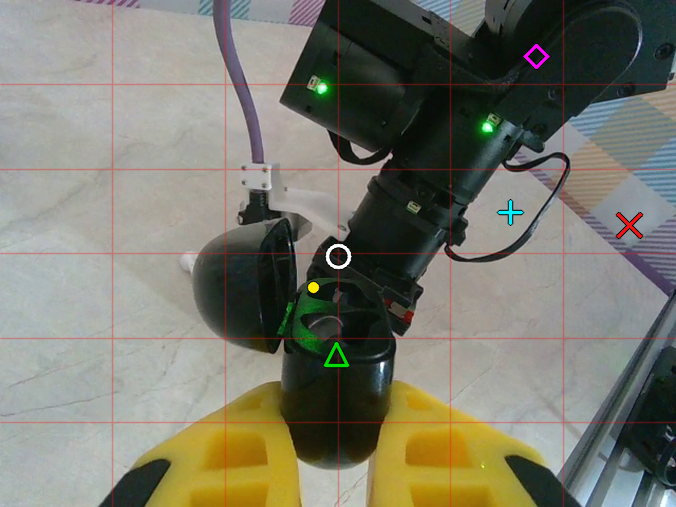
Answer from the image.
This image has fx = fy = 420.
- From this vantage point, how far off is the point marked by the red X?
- 683 mm
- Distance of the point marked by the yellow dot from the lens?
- 94 mm
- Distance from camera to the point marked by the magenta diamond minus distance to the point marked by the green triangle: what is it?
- 100 mm
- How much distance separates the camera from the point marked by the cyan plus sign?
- 580 mm
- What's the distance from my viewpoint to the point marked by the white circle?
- 231 mm
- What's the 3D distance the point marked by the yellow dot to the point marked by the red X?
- 774 mm
